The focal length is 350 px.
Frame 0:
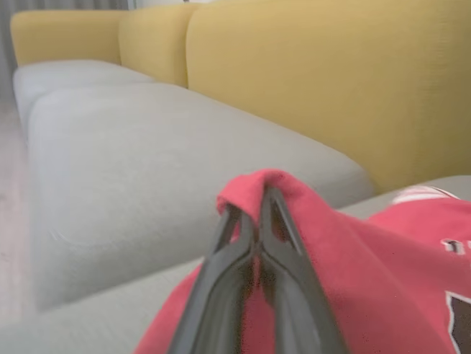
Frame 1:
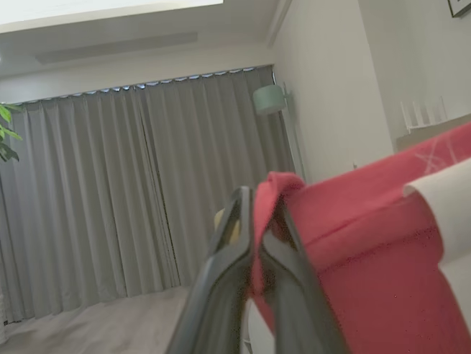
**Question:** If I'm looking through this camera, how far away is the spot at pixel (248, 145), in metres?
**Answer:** roughly 3.6 m

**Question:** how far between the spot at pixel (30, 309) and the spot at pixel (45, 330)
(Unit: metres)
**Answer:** roughly 0.6 m

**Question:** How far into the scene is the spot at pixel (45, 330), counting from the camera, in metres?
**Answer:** roughly 2.8 m

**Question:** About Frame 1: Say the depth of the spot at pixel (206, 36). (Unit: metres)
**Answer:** roughly 3.4 m

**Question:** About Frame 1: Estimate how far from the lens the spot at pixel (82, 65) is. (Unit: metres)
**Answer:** roughly 3.5 m

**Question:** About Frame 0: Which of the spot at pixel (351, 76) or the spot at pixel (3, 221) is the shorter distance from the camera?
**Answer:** the spot at pixel (351, 76)

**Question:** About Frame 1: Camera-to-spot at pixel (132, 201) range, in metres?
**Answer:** roughly 3.5 m

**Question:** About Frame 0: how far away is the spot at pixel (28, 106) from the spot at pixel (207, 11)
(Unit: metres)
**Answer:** roughly 0.8 m

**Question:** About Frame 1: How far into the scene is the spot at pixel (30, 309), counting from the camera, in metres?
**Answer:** roughly 3.3 m

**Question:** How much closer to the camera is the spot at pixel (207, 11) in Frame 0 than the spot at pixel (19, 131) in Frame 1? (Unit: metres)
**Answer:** 2.1 m

